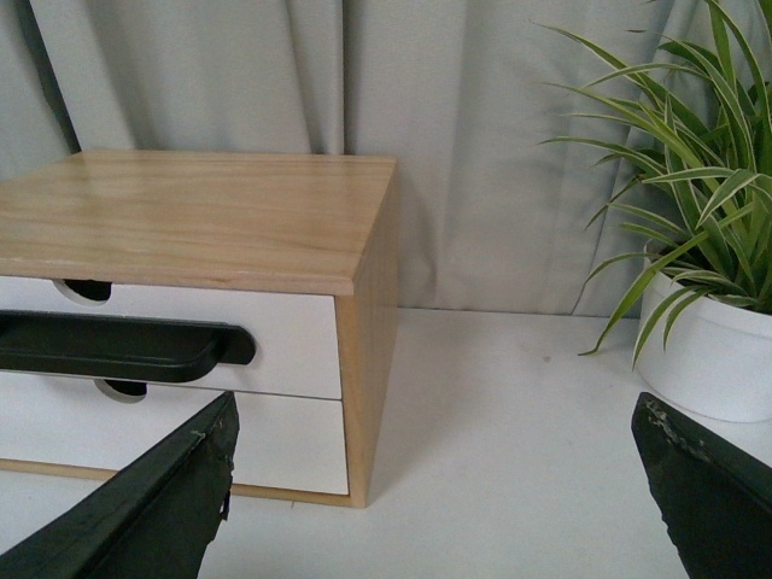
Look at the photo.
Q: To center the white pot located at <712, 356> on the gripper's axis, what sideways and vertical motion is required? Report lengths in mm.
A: Right: 289 mm; down: 196 mm.
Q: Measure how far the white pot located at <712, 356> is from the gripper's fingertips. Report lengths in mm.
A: Approx. 444 mm.
